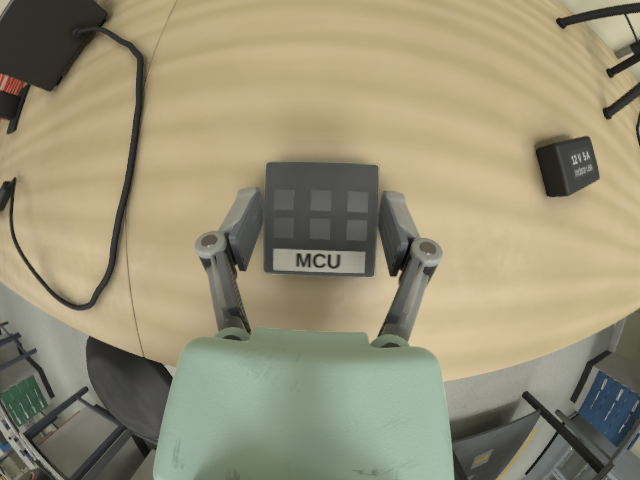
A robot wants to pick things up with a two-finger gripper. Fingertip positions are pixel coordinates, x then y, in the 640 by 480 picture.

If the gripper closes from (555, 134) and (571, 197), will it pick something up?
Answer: Yes

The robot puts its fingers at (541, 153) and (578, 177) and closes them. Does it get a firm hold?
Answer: No

